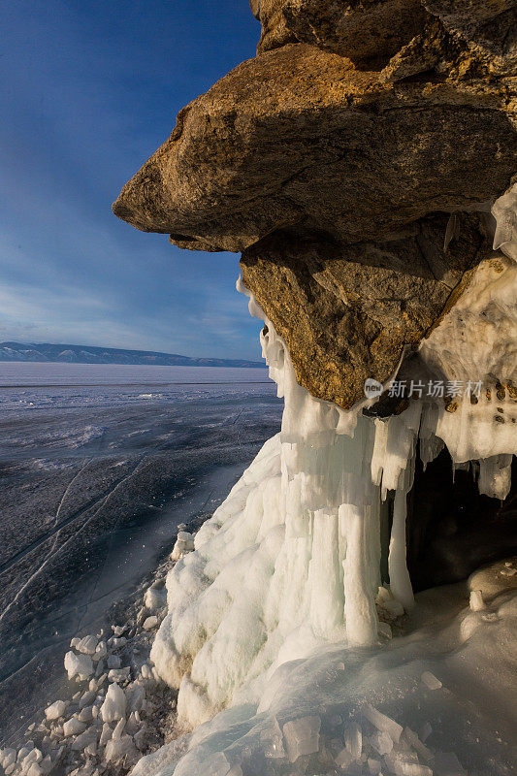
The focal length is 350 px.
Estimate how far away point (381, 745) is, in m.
2.143
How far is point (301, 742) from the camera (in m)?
2.168
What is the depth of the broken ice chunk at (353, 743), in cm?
215.6
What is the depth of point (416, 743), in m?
2.121
